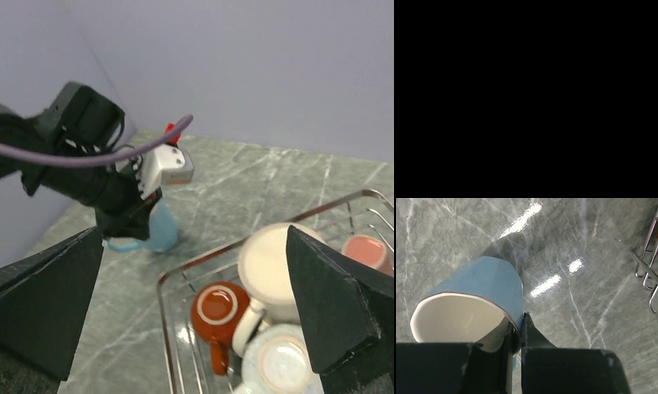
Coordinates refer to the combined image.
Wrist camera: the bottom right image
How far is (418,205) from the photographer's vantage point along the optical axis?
0.192m

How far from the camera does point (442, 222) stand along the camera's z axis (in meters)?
0.198

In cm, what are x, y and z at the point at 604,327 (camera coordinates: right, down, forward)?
(12.3, 4.9, 24.9)

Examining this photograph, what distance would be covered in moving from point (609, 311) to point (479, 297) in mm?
206

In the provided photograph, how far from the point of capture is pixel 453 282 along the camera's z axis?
0.103 meters

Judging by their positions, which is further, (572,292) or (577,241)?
(572,292)

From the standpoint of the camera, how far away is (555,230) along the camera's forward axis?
18.7 cm

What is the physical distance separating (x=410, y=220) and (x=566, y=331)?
27.0 centimetres

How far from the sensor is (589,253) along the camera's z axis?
19.5 centimetres

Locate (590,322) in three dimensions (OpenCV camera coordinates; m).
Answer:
(0.098, 0.039, 0.247)

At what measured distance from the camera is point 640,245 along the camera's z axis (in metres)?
0.183

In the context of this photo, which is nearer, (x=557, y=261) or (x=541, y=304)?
(x=557, y=261)

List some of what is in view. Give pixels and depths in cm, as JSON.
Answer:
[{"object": "light blue mug", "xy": [477, 292], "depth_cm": 9.5}]

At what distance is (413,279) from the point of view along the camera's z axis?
0.815ft

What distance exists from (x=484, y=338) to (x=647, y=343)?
0.914 ft

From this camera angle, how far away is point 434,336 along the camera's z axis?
0.121 m

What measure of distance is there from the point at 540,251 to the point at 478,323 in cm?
11.5

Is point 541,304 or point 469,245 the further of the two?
point 541,304
